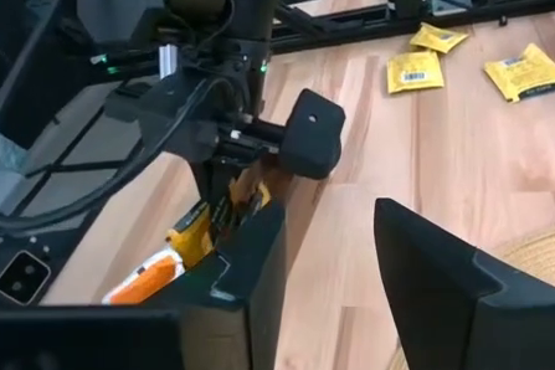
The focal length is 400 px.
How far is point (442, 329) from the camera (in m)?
0.069
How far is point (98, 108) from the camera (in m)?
2.865
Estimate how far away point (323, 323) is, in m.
0.309
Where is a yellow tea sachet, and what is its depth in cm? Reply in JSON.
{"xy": [432, 37], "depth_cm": 52.1}
